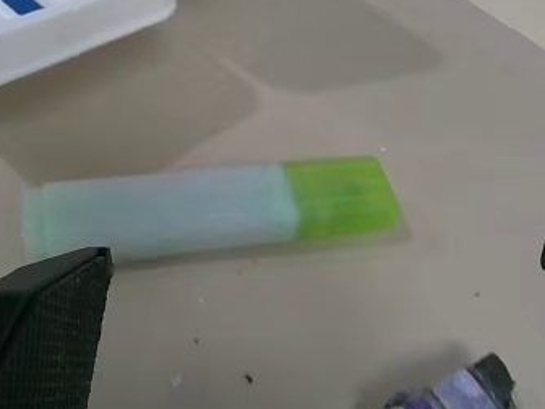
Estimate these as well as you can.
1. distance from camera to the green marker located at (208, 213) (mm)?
180 millimetres
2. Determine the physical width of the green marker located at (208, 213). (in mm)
25 millimetres
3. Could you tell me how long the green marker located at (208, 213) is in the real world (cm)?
10.8 centimetres
